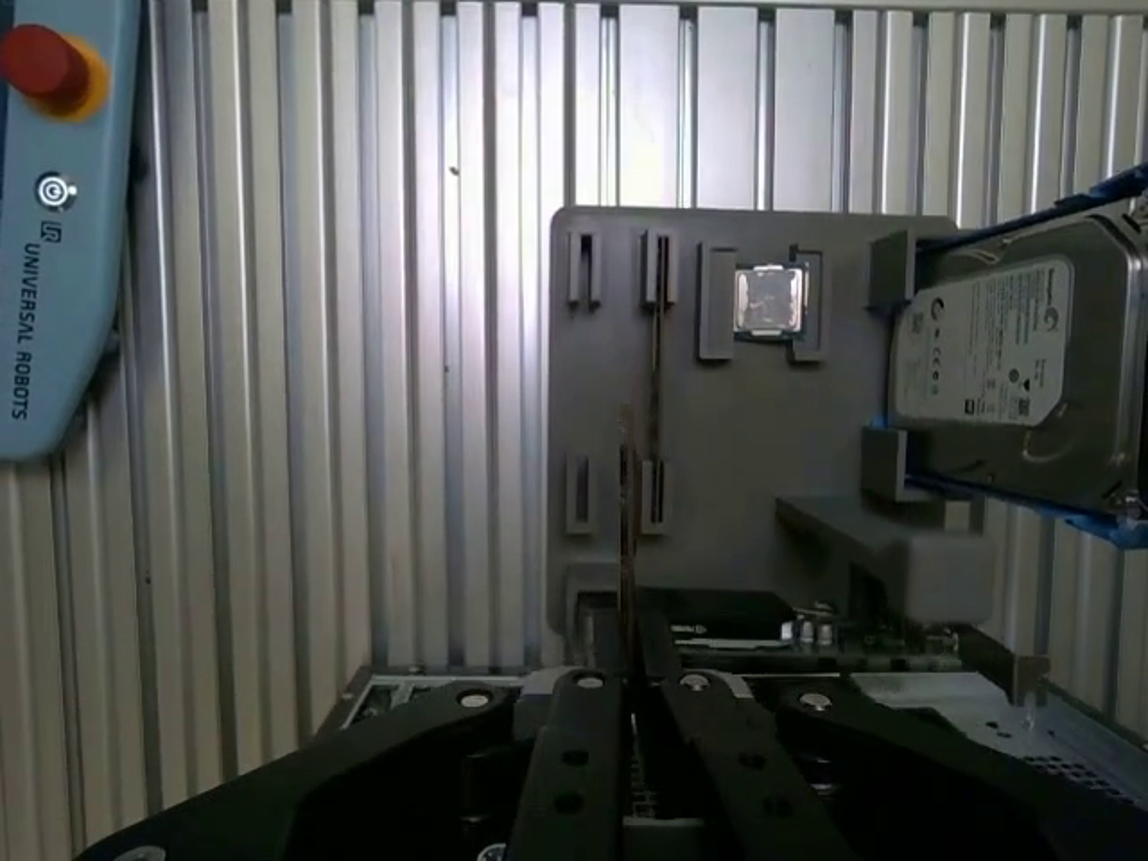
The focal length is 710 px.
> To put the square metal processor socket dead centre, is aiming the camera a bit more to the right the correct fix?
yes
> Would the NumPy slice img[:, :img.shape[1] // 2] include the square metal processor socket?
no
